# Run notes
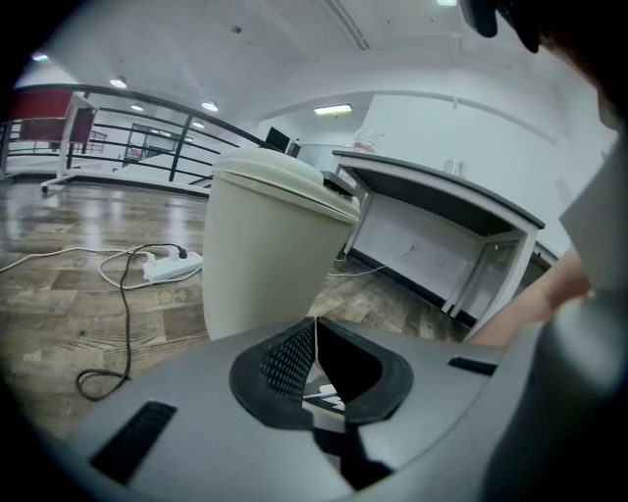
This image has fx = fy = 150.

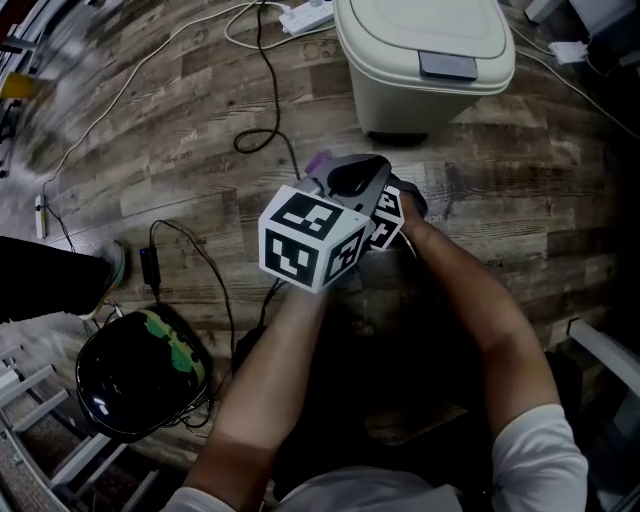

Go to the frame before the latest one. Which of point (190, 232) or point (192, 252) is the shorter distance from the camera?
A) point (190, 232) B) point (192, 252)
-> B
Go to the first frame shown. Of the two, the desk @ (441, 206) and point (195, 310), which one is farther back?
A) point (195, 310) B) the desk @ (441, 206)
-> B
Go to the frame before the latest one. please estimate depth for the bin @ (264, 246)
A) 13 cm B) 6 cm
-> A
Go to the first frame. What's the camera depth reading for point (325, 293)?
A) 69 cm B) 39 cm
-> A
